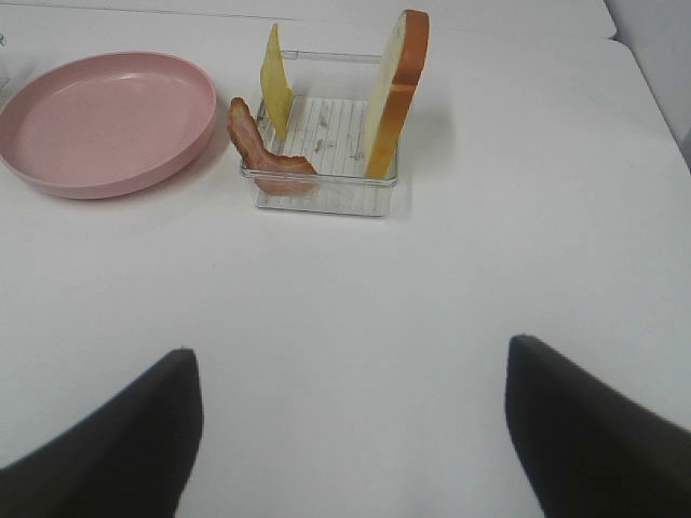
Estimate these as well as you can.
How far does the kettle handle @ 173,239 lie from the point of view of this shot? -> No kettle handle in this image
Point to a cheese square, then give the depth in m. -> 276,92, 0.528 metres
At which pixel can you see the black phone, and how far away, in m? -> No black phone in this image
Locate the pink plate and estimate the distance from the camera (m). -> 65,183, 0.485 metres
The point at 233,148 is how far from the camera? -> 0.535 metres
